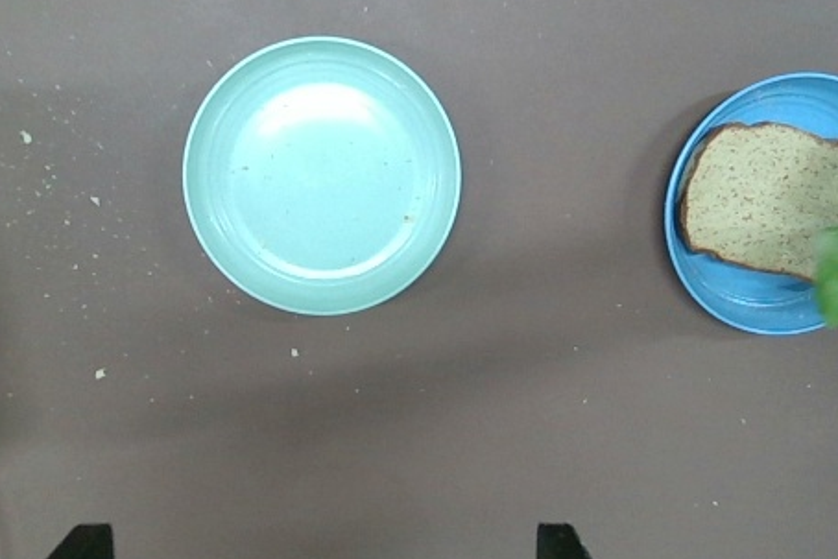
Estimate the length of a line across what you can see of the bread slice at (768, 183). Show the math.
True size: about 10.9 cm
Edge pixels: (750, 268), (782, 124)
Size in pixels = sqrt((782 - 750)^2 + (268 - 124)^2) = 148 px
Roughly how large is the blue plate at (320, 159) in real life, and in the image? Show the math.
True size: about 19.8 cm
Edge pixels: (223, 77), (419, 272)
Size in pixels = sqrt((419 - 223)^2 + (272 - 77)^2) = 276 px
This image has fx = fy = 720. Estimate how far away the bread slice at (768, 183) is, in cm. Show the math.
Depth = focal length * true size / size in pixels = 720 * 10.9 / 148 = 53.0 cm
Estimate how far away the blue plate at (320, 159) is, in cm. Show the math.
Depth = focal length * true size / size in pixels = 720 * 19.8 / 276 = 51.7 cm
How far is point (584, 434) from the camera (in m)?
0.582
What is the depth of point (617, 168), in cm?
54.6
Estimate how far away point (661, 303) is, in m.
0.567
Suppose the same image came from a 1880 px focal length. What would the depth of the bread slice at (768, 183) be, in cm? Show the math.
Depth = focal length * true size / size in pixels = 1880 * 10.9 / 148 = 138.5 cm
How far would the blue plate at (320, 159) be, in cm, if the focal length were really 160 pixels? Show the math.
Depth = focal length * true size / size in pixels = 160 * 19.8 / 276 = 11.5 cm
